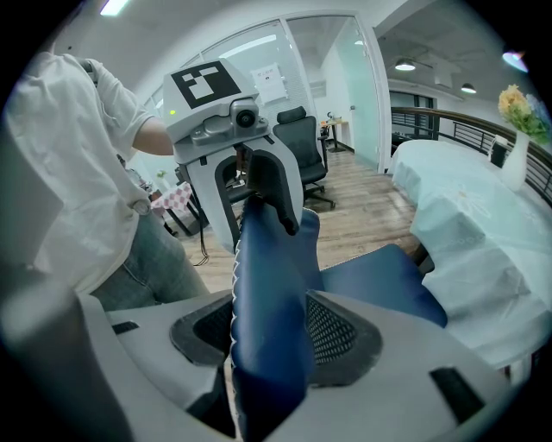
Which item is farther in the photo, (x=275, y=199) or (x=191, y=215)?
(x=191, y=215)

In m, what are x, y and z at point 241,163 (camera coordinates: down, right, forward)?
(-0.077, -0.044, 0.150)

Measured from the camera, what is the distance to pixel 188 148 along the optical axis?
99mm

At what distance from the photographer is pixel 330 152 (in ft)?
9.628

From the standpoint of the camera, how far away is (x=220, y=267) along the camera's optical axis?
1.294m

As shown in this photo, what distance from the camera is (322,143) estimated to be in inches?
41.17

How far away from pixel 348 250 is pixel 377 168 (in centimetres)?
164.3

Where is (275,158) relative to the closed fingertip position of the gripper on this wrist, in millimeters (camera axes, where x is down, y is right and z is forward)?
(-122, 6, 17)

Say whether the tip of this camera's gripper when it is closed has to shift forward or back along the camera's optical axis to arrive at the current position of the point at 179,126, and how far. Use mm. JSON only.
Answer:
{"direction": "back", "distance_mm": 26}

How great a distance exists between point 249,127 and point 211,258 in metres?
1.580

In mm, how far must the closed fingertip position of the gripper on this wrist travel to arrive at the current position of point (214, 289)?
1286

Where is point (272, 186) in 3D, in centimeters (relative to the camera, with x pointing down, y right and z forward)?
(-4.4, -0.4, 13.9)

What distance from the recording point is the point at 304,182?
44.98 inches

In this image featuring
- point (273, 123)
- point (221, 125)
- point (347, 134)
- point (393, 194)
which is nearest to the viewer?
point (221, 125)

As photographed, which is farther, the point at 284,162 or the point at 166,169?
the point at 166,169

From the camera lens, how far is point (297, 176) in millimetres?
128

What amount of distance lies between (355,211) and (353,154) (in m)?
2.177

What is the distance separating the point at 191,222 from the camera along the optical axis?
86.10 inches

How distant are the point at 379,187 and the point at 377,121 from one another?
0.968 meters

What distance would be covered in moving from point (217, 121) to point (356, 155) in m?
3.032

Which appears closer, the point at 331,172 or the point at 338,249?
the point at 338,249

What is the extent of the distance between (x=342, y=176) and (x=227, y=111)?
85.32 inches

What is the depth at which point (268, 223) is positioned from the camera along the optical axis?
0.451 feet

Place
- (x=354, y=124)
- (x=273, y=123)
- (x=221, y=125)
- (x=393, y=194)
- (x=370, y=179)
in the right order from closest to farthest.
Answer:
1. (x=221, y=125)
2. (x=393, y=194)
3. (x=273, y=123)
4. (x=370, y=179)
5. (x=354, y=124)

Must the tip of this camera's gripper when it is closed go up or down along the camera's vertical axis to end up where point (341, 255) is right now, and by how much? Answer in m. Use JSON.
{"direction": "down", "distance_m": 0.174}

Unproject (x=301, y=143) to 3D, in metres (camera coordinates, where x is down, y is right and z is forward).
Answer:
(-0.954, 0.292, 1.349)

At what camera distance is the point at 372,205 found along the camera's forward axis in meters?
1.217
